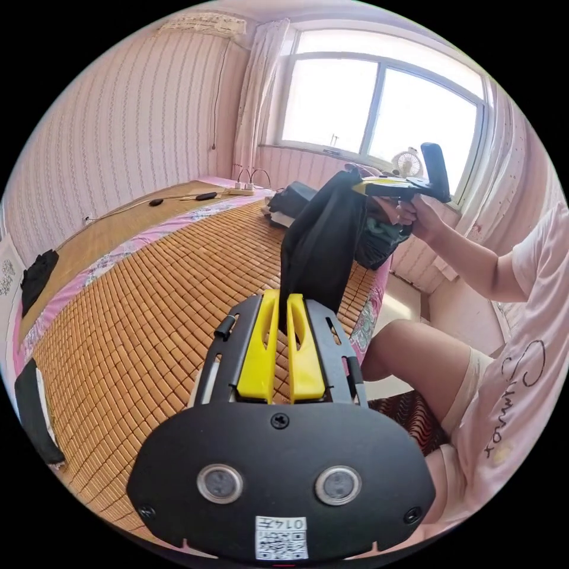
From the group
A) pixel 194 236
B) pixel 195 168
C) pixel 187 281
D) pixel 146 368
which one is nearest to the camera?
pixel 146 368

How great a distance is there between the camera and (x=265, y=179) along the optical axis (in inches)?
72.09

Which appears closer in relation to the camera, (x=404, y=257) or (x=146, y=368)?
(x=146, y=368)

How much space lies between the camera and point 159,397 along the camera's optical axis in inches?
10.01

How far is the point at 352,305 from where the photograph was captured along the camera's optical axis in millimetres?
515

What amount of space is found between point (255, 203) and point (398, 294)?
4.943 ft

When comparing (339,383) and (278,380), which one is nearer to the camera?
(339,383)

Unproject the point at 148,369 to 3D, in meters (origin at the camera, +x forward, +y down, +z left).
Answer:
(0.288, 0.193, 0.334)

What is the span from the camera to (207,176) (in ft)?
5.16

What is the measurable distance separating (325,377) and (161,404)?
401 millimetres

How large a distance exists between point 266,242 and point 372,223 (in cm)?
44.9

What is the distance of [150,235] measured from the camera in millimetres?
661

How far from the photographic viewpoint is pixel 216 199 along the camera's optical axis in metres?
1.04

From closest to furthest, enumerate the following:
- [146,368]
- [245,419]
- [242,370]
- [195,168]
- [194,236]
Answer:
[245,419] → [242,370] → [146,368] → [194,236] → [195,168]

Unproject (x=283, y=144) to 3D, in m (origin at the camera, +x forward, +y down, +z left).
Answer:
(1.559, -1.723, 0.058)

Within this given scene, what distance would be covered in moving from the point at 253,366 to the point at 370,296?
0.58 m

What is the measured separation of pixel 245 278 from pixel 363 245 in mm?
495

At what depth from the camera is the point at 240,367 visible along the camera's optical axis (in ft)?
0.22

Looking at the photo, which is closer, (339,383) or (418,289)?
(339,383)

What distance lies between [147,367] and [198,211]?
0.91 m

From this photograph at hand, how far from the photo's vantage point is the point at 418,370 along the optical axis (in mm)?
333

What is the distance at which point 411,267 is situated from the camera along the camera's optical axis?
147.7 centimetres

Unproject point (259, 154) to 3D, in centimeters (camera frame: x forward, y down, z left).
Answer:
(166.4, -166.1, 35.5)
